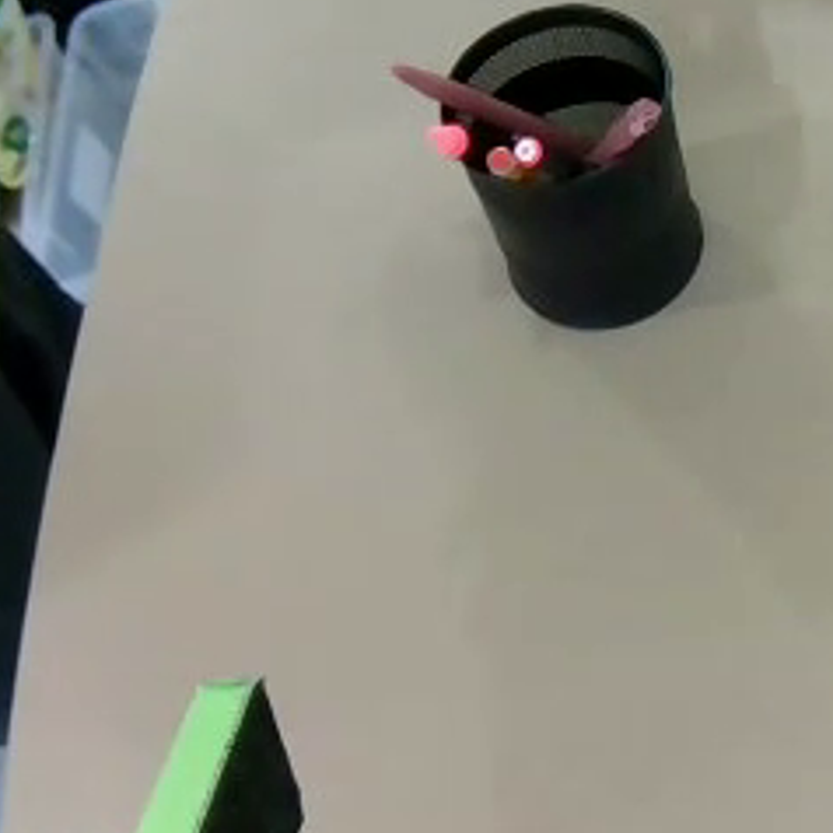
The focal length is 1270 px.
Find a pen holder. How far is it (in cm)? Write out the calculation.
Location: (600, 239)
Edges: (544, 8), (612, 323)
Apparent size = sqrt((612 - 544)**2 + (323 - 8)**2) = 322 px
True size ~ 12.5 cm
Distance from the camera = focal length * true size / apparent size = 1270 * 12.5 / 322 = 49.3 cm
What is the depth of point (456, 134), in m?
0.420
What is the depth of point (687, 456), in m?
0.474
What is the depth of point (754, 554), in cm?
45.1
